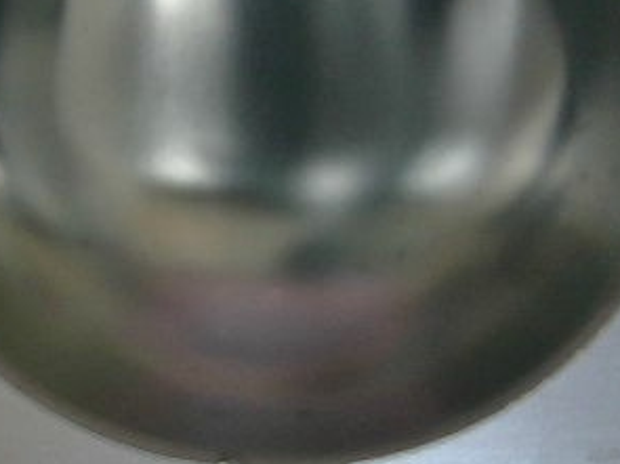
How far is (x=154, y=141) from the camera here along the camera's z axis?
103mm

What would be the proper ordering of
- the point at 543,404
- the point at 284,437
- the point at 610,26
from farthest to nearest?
the point at 543,404 → the point at 610,26 → the point at 284,437

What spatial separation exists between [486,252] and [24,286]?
4.9 cm

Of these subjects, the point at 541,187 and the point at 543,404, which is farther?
the point at 543,404

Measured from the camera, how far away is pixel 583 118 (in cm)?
11.4

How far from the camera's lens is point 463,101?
0.105 m

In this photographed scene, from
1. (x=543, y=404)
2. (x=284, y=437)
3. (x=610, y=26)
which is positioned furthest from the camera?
(x=543, y=404)

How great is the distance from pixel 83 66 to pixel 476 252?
0.046 meters

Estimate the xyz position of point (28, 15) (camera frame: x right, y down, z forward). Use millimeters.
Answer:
(-29, -22, 97)

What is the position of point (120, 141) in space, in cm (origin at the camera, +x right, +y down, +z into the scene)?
(-2.0, -1.0, 10.2)

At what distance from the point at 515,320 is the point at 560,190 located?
0.015 metres

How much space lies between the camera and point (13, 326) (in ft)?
0.317

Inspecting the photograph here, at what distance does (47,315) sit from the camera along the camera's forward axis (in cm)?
9.7

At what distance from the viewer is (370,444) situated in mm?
104

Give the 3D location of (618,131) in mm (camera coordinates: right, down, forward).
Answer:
(39, -13, 130)

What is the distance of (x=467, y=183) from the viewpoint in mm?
106

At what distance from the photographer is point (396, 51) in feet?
0.341

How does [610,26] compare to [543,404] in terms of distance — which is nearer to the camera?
[610,26]

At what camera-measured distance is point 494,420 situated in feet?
1.553

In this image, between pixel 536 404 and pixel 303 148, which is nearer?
pixel 303 148

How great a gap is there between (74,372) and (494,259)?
1.80 inches
